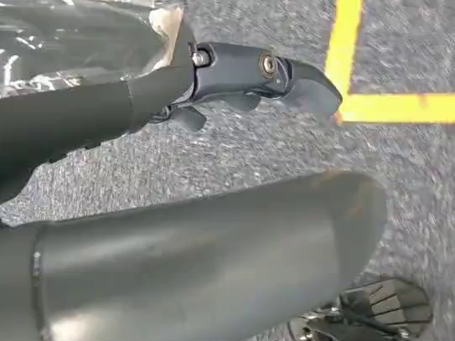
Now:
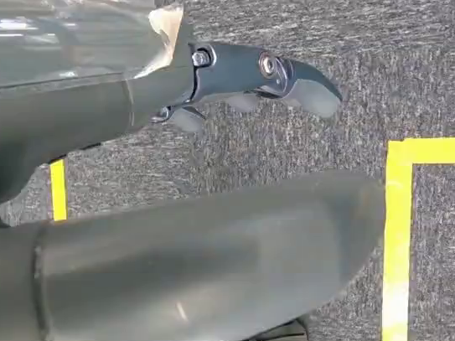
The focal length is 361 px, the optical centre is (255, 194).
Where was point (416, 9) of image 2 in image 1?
out of view
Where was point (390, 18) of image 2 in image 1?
out of view
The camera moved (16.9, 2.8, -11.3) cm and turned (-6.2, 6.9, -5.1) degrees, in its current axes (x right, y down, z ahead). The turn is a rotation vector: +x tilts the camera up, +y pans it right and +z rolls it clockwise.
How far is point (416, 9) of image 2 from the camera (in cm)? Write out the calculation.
In image 1: out of view, so can't triangulate
Depth by eye ≈ 30.8 cm
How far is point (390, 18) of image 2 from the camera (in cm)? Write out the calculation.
In image 1: out of view, so can't triangulate
Depth by eye ≈ 31.5 cm
